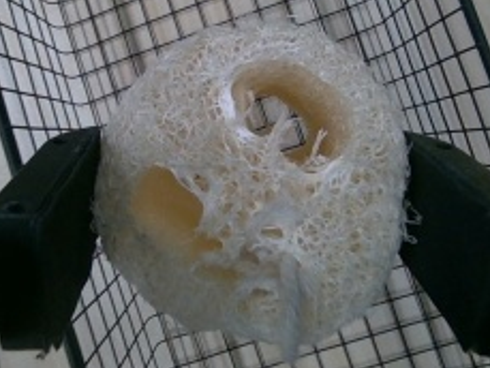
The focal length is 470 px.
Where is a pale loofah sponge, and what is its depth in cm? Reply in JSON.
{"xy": [251, 230], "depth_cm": 7.8}
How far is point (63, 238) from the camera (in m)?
0.075
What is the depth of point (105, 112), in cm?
22.6
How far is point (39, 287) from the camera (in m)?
0.068
